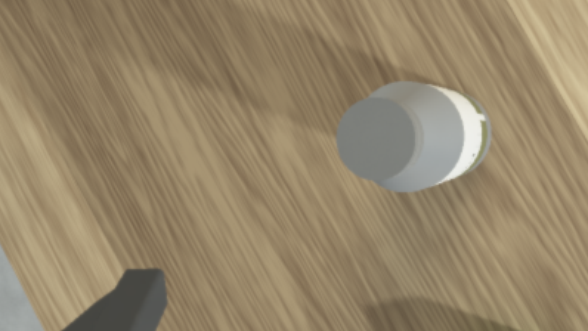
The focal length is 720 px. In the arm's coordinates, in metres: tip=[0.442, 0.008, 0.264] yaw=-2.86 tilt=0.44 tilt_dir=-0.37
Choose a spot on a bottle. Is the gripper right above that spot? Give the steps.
Bottle: pixel (412, 136)
Where the gripper would land: (506, 194)
Gap right in the image ≈ -0.017 m
Gap up in the image ≈ 0.032 m
Image right, in the arm's axes = (cos(yaw), sin(yaw)) = (cos(-2.86), sin(-2.86)) = (-0.961, -0.278)
Image up, in the arm's axes = (-sin(yaw), cos(yaw)) = (0.278, -0.961)
Move = gap right × image right + gap up × image up = -0.017 × (-0.961, -0.278) + 0.032 × (0.278, -0.961) = (0.025, -0.026) m
New position = tip + move = (0.442, 0.008) + (0.025, -0.026) = (0.467, -0.018) m
Length of the move = √(0.025² + (-0.026)²) = 0.036 m
Lined up (within 0.02 m)? 0.036 ≥ 0.02, so no
